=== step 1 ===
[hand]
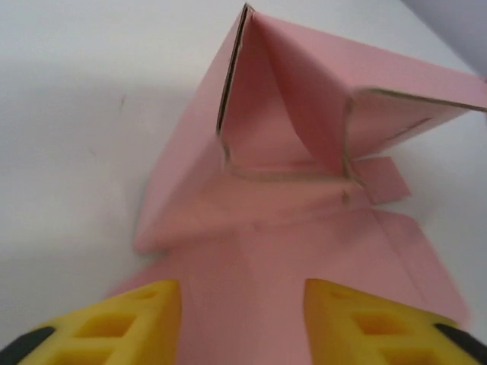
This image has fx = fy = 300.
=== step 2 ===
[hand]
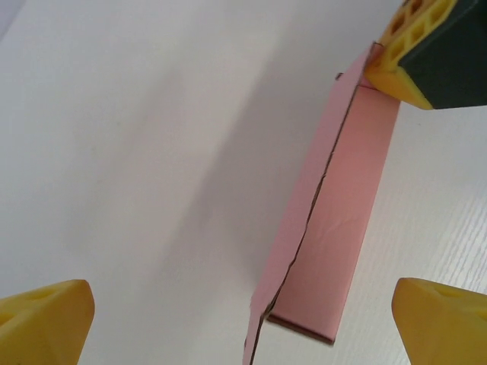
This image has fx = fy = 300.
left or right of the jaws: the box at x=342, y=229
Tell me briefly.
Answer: Right, judging by the image.
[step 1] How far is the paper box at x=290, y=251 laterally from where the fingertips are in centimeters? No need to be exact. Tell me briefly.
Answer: Best guess: 2 cm right.
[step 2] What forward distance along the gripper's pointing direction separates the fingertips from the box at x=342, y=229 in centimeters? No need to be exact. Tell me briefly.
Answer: 8 cm ahead.
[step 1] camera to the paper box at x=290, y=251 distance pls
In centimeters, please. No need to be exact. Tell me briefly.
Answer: 15 cm, roughly.
